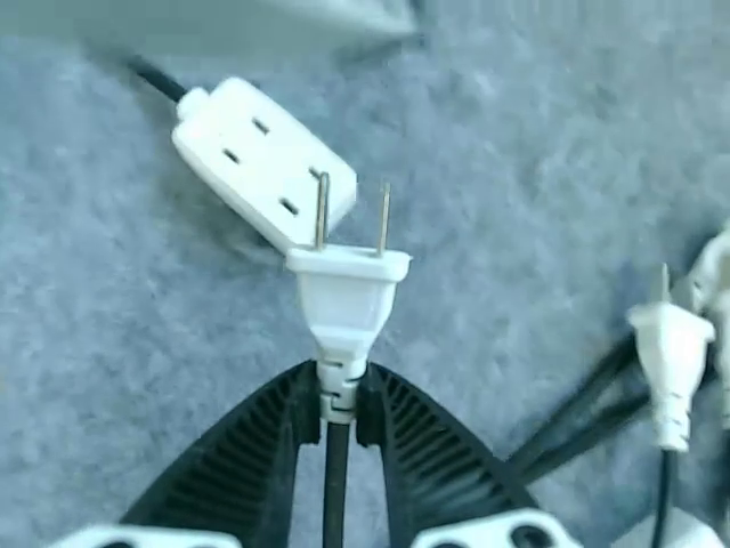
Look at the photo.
Tell me how far into the scene the white plug seen at 346,292 sits, measured from the camera. Use centimeters. Digits only.
=> 11.3
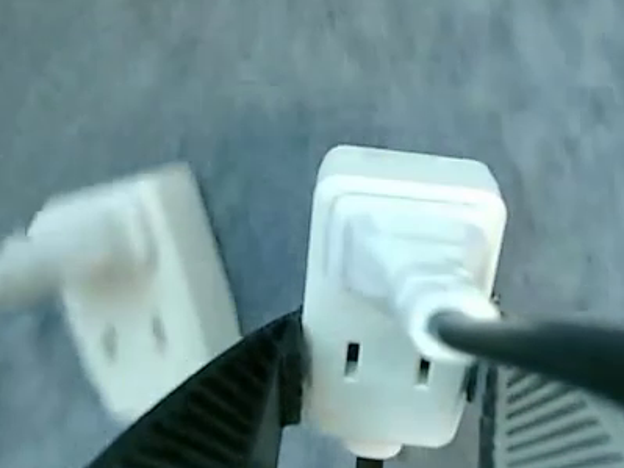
Tell me how far into the scene the spot at pixel 590,418 sits, measured from the camera. Use centimeters. Digits only.
=> 9.7
